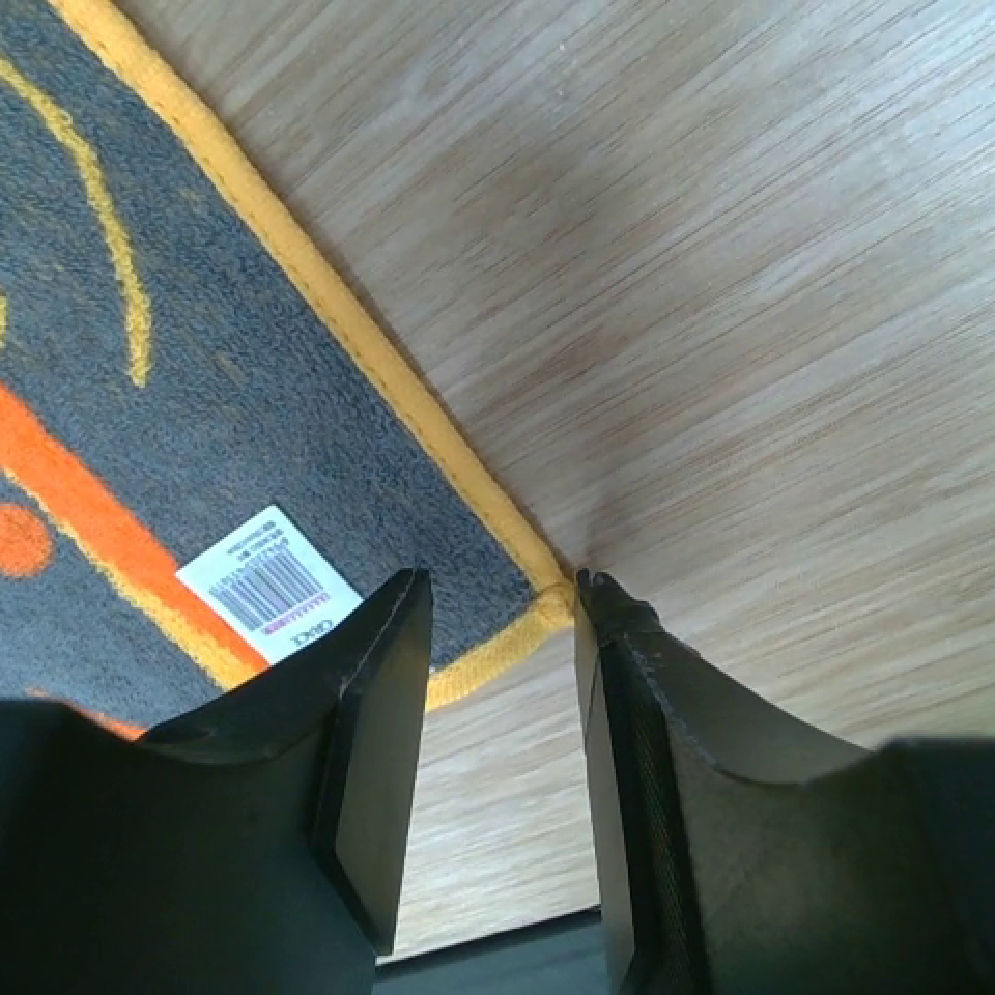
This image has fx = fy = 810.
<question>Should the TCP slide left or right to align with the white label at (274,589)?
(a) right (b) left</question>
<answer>b</answer>
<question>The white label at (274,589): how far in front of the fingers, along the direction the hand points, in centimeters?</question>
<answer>0.9 cm</answer>
